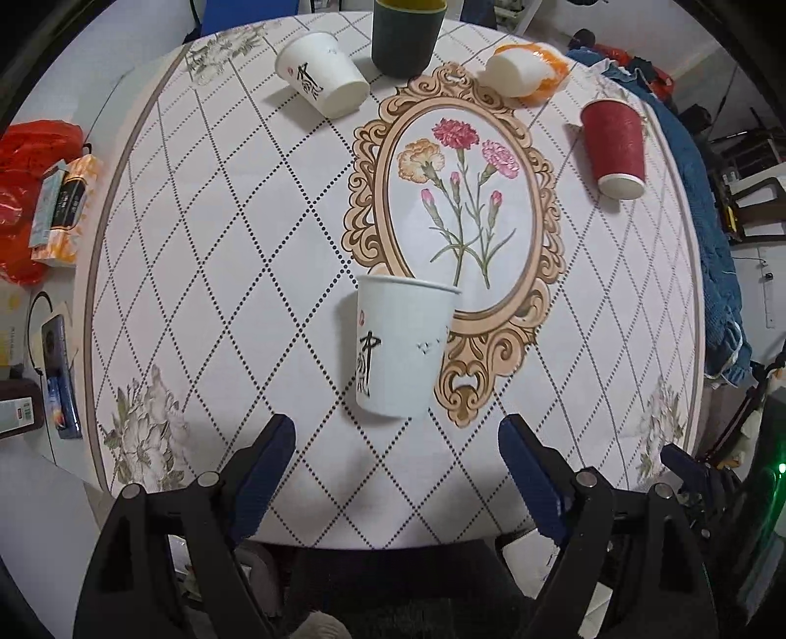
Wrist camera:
Question: If the photo were rotated 180 degrees, which side of the red ribbed cup located at column 614, row 143 would the white paper cup located at column 399, row 346 be on, right or left?
Answer: right

Question: When the wrist drifts left in the image from above the red ribbed cup located at column 614, row 143, is it going away from or toward the white paper cup located at column 399, row 346?
Answer: toward

